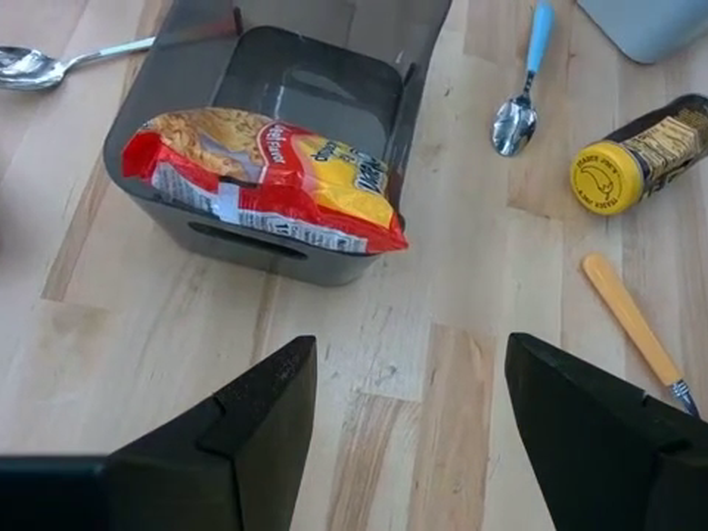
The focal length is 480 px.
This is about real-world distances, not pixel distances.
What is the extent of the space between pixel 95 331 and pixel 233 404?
22.8 centimetres

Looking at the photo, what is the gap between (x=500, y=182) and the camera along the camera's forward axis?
0.335 m

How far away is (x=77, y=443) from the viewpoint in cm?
24.5

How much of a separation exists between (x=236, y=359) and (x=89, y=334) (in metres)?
0.080

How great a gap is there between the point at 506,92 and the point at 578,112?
6.1cm

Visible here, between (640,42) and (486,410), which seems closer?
(486,410)

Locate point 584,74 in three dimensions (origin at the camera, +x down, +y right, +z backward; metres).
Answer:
(-0.155, 0.188, -0.381)

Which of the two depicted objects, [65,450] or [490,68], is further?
[490,68]

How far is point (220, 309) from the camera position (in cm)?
27.7

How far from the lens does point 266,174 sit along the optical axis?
7.48 inches

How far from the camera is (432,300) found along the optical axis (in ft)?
0.982

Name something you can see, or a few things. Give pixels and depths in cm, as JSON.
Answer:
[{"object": "red-and-yellow noodle packet", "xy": [263, 168], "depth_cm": 19.3}]

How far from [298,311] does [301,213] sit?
0.105 metres

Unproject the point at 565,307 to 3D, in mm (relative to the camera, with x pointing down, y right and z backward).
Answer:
(28, 141, -312)

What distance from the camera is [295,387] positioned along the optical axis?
0.277 feet

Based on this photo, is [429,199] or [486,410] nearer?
[486,410]

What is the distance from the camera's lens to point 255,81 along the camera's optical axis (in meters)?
0.328

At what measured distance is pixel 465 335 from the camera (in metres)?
0.295
